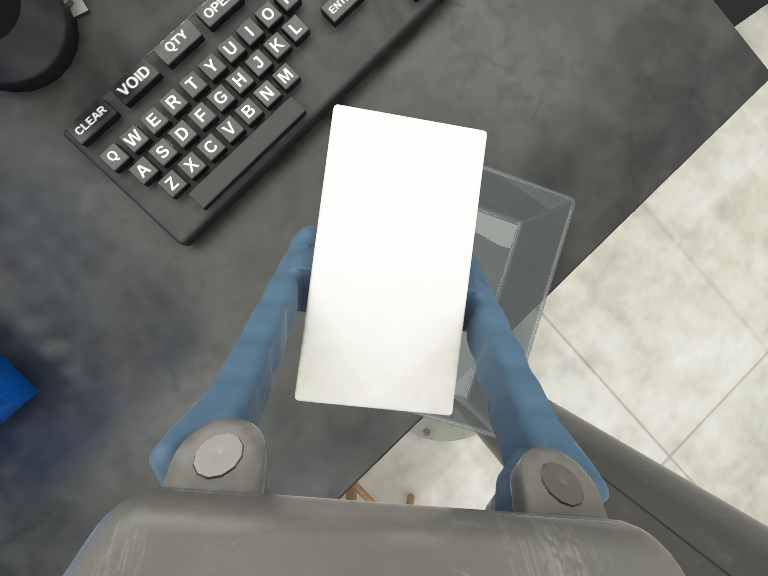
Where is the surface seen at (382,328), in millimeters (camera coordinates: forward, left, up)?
(133, 1, -18)

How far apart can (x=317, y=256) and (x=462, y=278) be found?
0.211ft

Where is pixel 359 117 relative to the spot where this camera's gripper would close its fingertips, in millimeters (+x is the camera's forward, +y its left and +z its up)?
(-44, 12, 61)

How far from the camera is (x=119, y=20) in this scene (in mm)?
291

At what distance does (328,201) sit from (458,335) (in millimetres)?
82

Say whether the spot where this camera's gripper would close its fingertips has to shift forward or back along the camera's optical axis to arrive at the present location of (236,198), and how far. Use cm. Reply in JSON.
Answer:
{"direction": "forward", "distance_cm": 11.4}

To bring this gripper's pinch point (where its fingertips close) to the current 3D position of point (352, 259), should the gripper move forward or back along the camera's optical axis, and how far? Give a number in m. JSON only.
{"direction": "back", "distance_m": 0.044}

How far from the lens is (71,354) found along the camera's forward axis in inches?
11.25

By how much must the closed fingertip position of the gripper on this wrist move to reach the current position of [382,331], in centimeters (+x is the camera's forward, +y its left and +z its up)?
(-4.4, 0.2, -3.2)

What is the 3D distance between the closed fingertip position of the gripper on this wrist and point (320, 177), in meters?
0.174

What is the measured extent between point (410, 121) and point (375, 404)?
0.410 ft

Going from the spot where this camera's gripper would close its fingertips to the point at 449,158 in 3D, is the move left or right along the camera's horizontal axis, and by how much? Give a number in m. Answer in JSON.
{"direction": "right", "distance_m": 0.028}

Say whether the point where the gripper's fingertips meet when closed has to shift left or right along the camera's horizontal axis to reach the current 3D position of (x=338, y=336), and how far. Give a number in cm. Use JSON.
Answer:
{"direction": "left", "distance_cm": 2.1}

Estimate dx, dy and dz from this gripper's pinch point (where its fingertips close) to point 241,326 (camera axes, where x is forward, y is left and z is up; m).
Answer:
(0.122, 0.141, -0.051)

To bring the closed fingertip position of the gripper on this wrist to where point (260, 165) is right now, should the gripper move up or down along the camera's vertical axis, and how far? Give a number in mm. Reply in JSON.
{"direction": "up", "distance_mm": 101}

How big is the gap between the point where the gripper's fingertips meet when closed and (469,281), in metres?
0.050

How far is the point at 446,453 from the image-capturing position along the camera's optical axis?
1.128 meters

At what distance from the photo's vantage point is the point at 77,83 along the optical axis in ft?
0.943

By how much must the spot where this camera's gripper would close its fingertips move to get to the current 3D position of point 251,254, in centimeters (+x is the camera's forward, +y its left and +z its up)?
(12.3, 13.1, 2.0)

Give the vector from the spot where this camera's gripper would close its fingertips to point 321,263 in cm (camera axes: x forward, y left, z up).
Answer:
(-4.6, 2.8, -0.3)
